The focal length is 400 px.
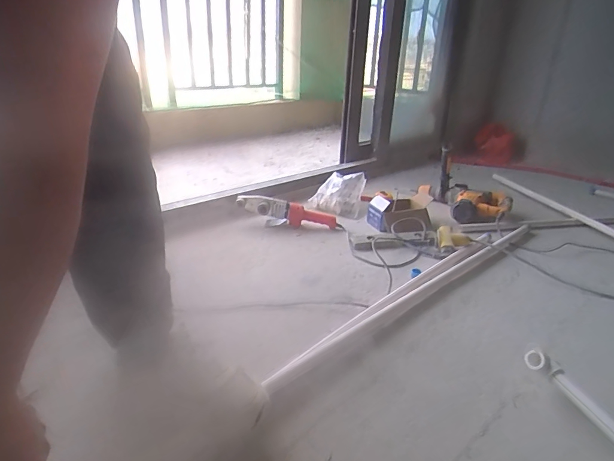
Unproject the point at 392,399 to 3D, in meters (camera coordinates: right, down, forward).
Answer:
(0.153, 0.302, 0.722)

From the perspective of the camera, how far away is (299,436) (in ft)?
2.06

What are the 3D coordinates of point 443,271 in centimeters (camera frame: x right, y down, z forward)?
(37.9, 11.4, 112.8)

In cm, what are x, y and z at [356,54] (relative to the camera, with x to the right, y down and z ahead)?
(20.9, -74.7, 171.6)

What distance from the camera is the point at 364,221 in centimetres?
144.6

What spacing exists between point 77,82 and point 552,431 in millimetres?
829

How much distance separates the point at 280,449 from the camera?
0.60 metres

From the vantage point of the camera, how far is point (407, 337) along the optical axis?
0.85m

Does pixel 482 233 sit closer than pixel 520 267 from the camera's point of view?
No

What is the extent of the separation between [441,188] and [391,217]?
462 mm

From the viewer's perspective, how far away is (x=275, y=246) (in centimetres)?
126.4

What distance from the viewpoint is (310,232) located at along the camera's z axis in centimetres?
132.4

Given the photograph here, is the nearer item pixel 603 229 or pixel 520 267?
pixel 520 267

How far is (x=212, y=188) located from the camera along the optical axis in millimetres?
1926

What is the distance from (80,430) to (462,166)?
6.721 feet

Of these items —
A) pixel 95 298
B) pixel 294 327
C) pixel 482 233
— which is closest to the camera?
pixel 95 298

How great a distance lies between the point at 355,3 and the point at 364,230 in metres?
0.91

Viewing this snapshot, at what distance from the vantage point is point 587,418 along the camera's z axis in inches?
26.24

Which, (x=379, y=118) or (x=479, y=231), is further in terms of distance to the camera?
(x=379, y=118)

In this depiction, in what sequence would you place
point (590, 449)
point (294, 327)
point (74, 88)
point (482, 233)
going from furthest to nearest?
point (482, 233) → point (294, 327) → point (590, 449) → point (74, 88)

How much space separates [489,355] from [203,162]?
1.85 m

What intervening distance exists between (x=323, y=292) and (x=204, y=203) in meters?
0.57

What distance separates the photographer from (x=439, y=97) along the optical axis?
2.32 m
